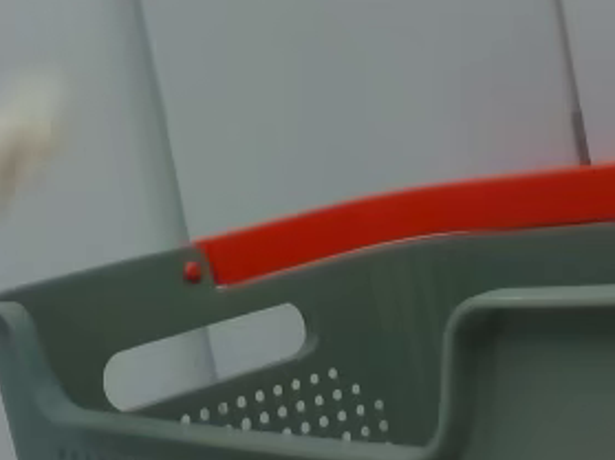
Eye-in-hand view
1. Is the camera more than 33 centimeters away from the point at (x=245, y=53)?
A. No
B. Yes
B
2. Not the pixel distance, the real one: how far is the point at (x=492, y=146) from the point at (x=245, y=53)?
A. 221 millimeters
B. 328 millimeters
A
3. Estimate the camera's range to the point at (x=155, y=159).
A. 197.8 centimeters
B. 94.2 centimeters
B
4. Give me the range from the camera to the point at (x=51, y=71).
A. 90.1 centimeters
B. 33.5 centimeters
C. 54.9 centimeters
A
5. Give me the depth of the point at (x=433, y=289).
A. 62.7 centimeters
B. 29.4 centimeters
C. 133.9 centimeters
A
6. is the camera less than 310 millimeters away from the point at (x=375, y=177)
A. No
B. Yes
A
